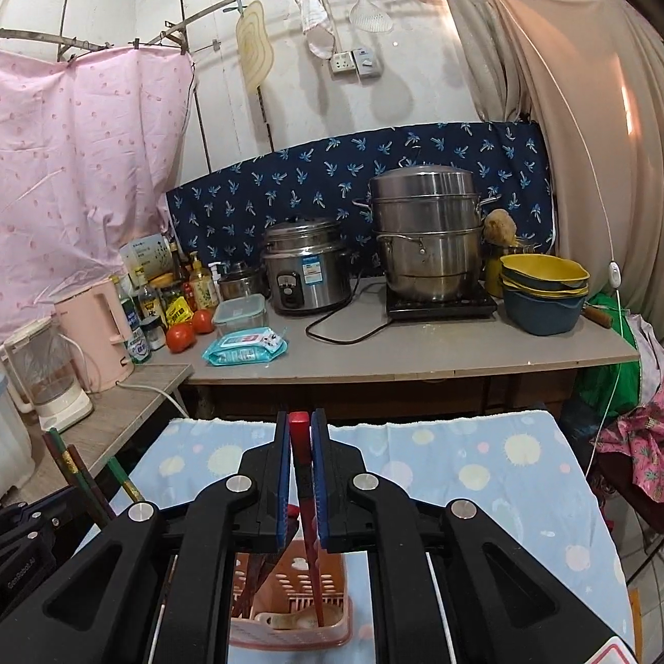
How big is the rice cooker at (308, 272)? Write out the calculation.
Physical size ≈ 26.9 cm
Edge pixels: (299, 218), (315, 311)
Apparent size = √((315 - 299)² + (311 - 218)²) = 94 px
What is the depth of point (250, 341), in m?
0.718
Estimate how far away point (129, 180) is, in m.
0.899
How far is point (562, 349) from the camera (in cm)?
50.3
